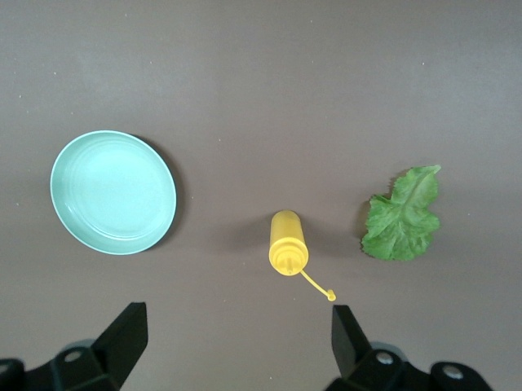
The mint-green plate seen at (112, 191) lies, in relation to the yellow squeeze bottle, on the left side of it in the image.
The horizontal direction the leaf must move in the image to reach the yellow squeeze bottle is left.
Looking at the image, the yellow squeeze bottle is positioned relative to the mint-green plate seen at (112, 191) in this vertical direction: down.
